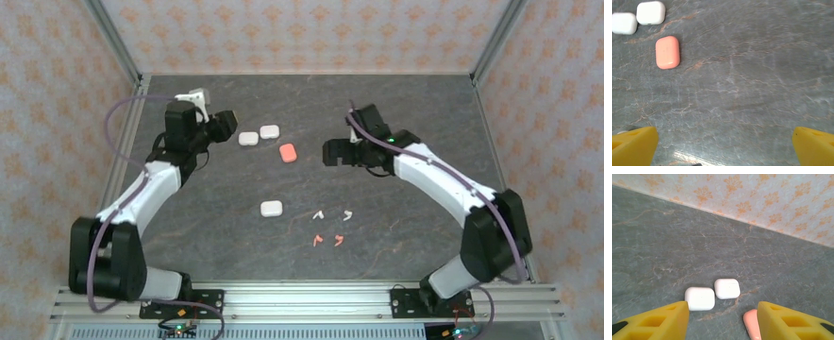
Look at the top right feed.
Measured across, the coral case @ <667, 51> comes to 44 millimeters.
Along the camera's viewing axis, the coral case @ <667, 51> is 242 millimeters out.
